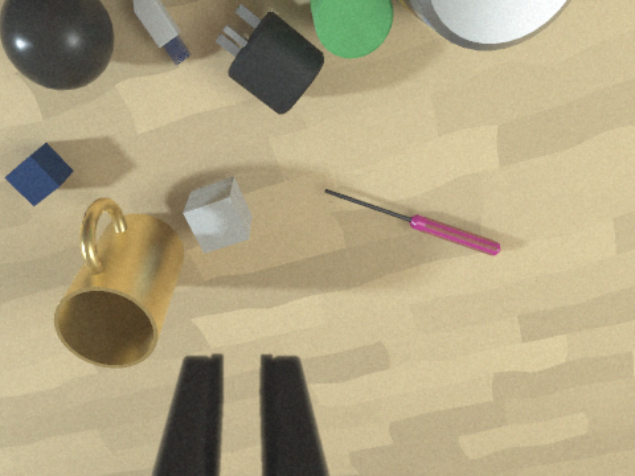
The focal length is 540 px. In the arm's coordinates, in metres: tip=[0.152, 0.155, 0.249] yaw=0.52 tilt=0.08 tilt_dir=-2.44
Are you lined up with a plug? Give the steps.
Plug: at (271, 60)
Going straight down, the gripper lands at: (276, 63)
Gap right in the image ≈ -0.003 m
Gap up in the image ≈ 0.002 m
Image right, in the arm's axes = (cos(yaw), sin(yaw)) = (cos(0.52), sin(0.52)) = (0.868, 0.497)
Image up, in the arm's axes = (-sin(yaw), cos(yaw)) = (-0.497, 0.868)
Move = gap right · image right + gap up · image up = -0.003 · (0.868, 0.497) + 0.002 · (-0.497, 0.868) = (-0.004, 0.000) m
Goal = tip + move = (0.152, 0.155) + (-0.004, 0.000) = (0.148, 0.155) m
Distance to move = √((-0.004)² + 0.000²) = 0.004 m
Lined up (within 0.02 m)? 0.004 < 0.02, so yes
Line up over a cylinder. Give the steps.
Cylinder: at (352, 25)
Going straight down, the gripper lands at: (276, 63)
Gap right in the image ≈ 0.038 m
Gap up in the image ≈ 0.028 m
Image right, in the arm's axes = (cos(yaw), sin(yaw)) = (cos(0.52), sin(0.52)) = (0.868, 0.497)
Image up, in the arm's axes = (-sin(yaw), cos(yaw)) = (-0.497, 0.868)
Move = gap right · image right + gap up · image up = 0.038 · (0.868, 0.497) + 0.028 · (-0.497, 0.868) = (0.019, 0.043) m
Goal = tip + move = (0.152, 0.155) + (0.019, 0.043) = (0.171, 0.198) m
Distance to move = √(0.019² + 0.043²) = 0.047 m
Lined up before the move (within 0.02 m)? 0.047 ≥ 0.02, so no
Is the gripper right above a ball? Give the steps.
Ball: at (57, 40)
Going straight down, the gripper lands at: (276, 63)
Gap right in the image ≈ -0.124 m
Gap up in the image ≈ 0.012 m
Image right, in the arm's axes = (cos(yaw), sin(yaw)) = (cos(0.52), sin(0.52)) = (0.868, 0.497)
Image up, in the arm's axes = (-sin(yaw), cos(yaw)) = (-0.497, 0.868)
Move = gap right · image right + gap up · image up = -0.124 · (0.868, 0.497) + 0.012 · (-0.497, 0.868) = (-0.114, -0.051) m
Goal = tip + move = (0.152, 0.155) + (-0.114, -0.051) = (0.038, 0.104) m
Distance to move = √((-0.114)² + (-0.051)²) = 0.125 m
Lined up (within 0.02 m)? 0.125 ≥ 0.02, so no
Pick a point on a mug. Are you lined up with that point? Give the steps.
Mug: at (125, 270)
Going straight down, the gripper lands at: (276, 63)
Gap right in the image ≈ -0.097 m
Gap up in the image ≈ -0.132 m
Image right, in the arm's axes = (cos(yaw), sin(yaw)) = (cos(0.52), sin(0.52)) = (0.868, 0.497)
Image up, in the arm's axes = (-sin(yaw), cos(yaw)) = (-0.497, 0.868)
Move = gap right · image right + gap up · image up = -0.097 · (0.868, 0.497) + (-0.132) · (-0.497, 0.868) = (-0.019, -0.163) m
Goal = tip + move = (0.152, 0.155) + (-0.019, -0.163) = (0.133, -0.008) m
Distance to move = √((-0.019)² + (-0.163)²) = 0.164 m
Lined up (within 0.02 m)? 0.164 ≥ 0.02, so no
